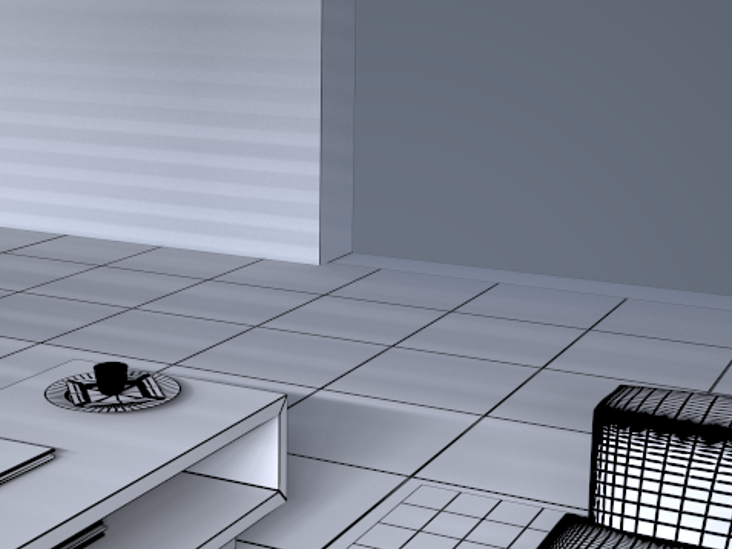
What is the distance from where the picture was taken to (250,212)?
6.70 m

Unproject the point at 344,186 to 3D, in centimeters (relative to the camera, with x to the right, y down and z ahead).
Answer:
(-11, -44, 675)

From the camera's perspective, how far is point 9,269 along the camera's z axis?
6.41 metres

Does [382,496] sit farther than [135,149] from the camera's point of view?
No

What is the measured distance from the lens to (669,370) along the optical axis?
4.97 metres

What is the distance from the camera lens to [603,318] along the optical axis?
569 cm

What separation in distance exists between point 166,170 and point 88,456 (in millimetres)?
4057

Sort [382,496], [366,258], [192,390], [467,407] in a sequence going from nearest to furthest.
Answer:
[192,390] < [382,496] < [467,407] < [366,258]

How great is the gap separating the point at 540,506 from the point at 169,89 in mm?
3727

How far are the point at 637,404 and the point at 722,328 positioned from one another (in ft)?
9.39

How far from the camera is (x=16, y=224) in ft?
24.2

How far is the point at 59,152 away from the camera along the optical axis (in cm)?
714

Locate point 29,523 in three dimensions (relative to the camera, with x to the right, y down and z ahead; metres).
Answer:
(-0.64, 0.47, 2.59)

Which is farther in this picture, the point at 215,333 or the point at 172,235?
the point at 172,235

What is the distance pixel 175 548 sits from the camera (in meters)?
3.07

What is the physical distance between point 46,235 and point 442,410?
3406mm

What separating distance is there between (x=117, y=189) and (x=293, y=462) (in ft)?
11.0

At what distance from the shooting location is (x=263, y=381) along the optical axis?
4773 millimetres

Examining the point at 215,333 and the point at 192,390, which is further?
the point at 215,333

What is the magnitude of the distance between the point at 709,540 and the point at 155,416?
4.22ft

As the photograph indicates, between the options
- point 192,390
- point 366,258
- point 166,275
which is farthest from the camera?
point 366,258

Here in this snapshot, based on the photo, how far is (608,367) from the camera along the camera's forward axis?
5000 mm

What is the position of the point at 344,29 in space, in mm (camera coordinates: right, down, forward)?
(-105, -1196, 6551)
